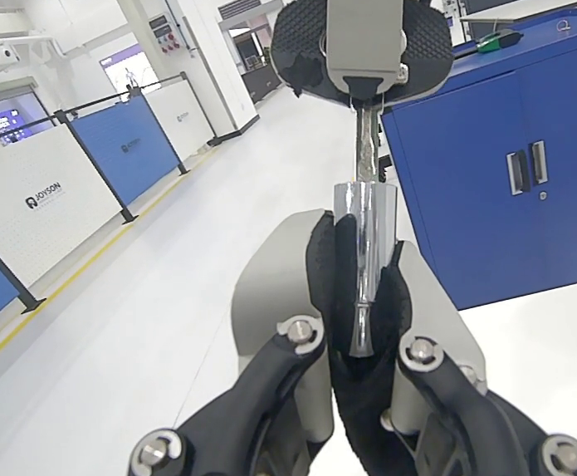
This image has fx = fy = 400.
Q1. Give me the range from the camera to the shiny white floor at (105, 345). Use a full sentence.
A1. From where the picture was taken, the shiny white floor at (105, 345) is about 87.3 inches away.

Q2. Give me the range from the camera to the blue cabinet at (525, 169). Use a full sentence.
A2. From where the picture was taken, the blue cabinet at (525, 169) is about 35.3 inches away.

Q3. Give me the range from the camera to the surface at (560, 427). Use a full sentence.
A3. From where the picture was taken, the surface at (560, 427) is about 12.2 inches away.

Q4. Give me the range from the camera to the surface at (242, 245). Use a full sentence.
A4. From where the picture was taken, the surface at (242, 245) is about 103.1 inches away.

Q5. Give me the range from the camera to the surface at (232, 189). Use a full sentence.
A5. From where the picture was taken, the surface at (232, 189) is about 151.3 inches away.

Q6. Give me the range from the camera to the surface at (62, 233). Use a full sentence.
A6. From where the picture was taken, the surface at (62, 233) is about 141.1 inches away.

